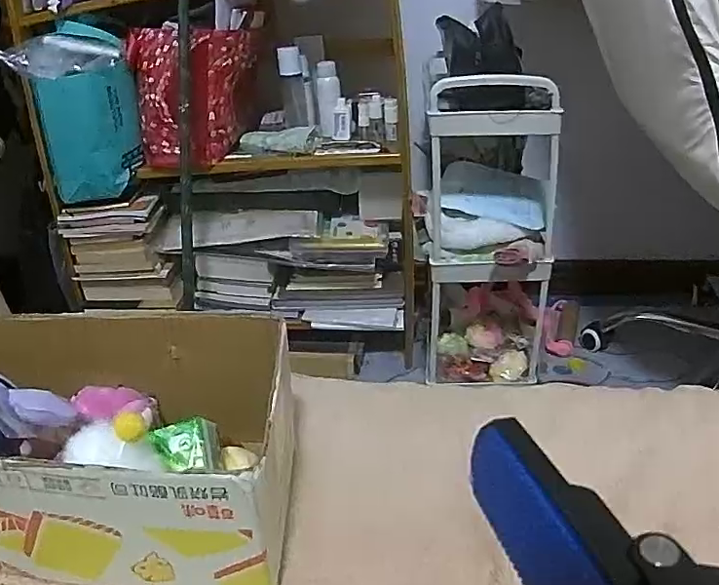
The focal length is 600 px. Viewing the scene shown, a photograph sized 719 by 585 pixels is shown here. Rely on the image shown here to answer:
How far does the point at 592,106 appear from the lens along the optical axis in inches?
46.80

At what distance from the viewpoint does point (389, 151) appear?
1014 millimetres

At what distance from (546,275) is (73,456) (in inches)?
31.19

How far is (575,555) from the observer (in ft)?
0.258

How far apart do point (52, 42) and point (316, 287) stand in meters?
0.672

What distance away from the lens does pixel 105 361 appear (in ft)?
1.276

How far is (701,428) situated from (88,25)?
105.7 centimetres

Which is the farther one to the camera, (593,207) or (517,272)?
(593,207)

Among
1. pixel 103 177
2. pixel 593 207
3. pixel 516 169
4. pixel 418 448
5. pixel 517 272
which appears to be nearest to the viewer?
pixel 418 448

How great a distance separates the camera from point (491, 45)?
0.776 m

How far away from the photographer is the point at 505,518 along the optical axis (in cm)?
10.1

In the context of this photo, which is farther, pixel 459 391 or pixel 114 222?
pixel 114 222

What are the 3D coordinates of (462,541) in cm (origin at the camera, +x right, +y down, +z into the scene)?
(7.0, 15.3, 34.9)

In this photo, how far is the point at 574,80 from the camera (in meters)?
1.166

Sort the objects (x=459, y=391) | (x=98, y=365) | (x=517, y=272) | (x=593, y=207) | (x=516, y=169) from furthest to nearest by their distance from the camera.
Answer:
(x=593, y=207) → (x=516, y=169) → (x=517, y=272) → (x=459, y=391) → (x=98, y=365)

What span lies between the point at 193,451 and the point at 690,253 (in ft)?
4.540

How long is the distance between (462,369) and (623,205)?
0.580 m

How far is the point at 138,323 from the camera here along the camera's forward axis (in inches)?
14.88

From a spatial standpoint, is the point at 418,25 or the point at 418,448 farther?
the point at 418,25

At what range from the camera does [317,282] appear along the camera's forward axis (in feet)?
3.802

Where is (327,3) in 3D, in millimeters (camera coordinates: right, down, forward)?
(-44, -589, 1137)

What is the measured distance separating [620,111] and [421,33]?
466 millimetres

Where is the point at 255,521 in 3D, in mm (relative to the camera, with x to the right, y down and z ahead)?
(-45, 110, 270)
